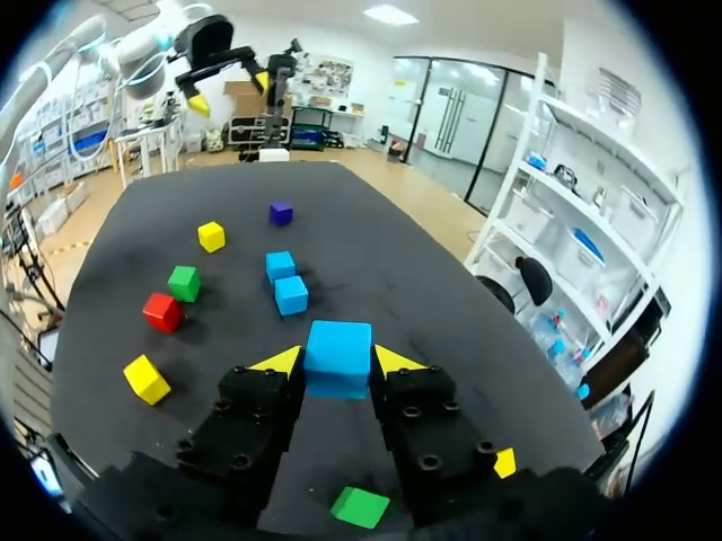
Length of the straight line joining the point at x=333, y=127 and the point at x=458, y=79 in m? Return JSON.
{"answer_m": 2.5}
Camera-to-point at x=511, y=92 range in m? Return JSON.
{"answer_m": 2.0}
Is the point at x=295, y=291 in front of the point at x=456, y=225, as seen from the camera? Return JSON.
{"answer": true}
